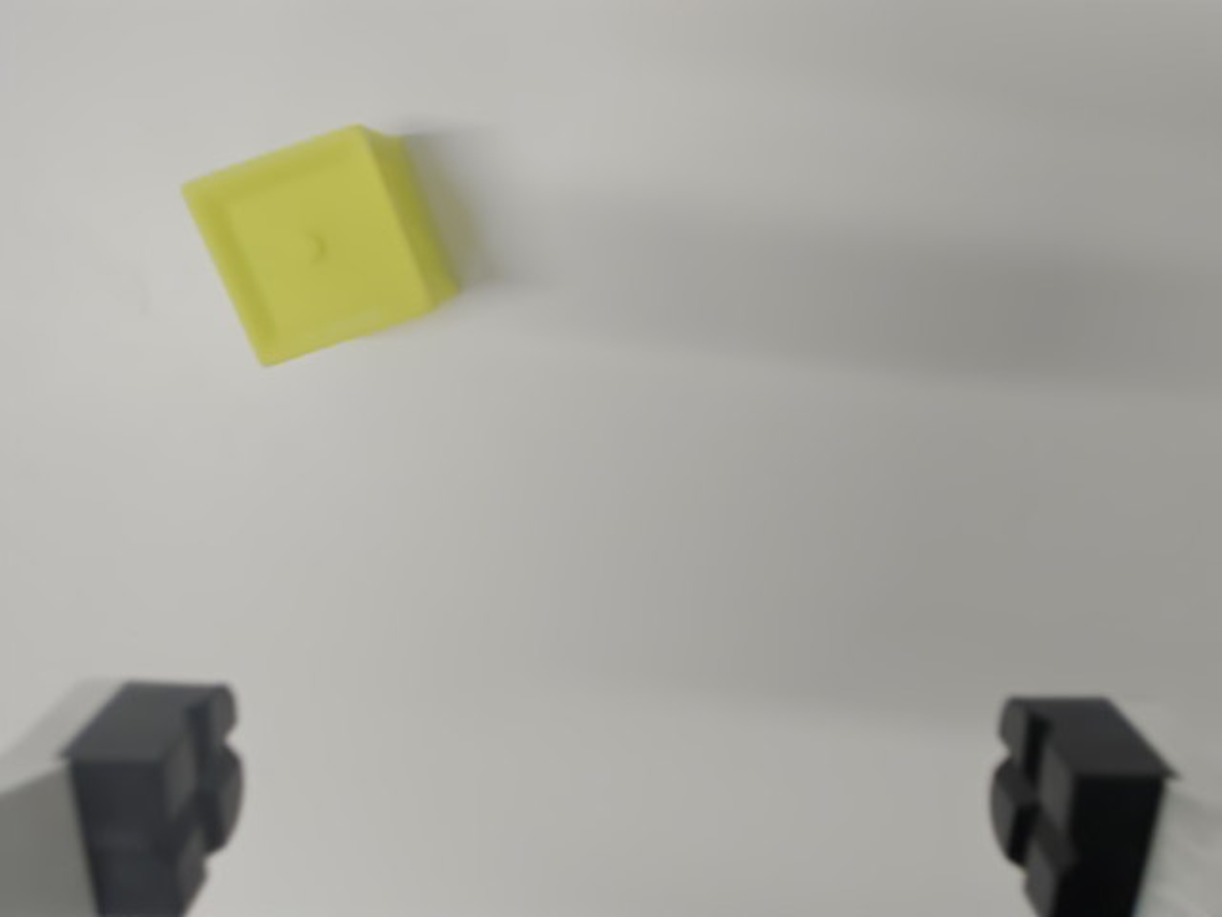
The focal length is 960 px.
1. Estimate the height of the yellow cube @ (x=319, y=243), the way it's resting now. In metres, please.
0.052 meters
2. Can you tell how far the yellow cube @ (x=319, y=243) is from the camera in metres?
0.280 meters
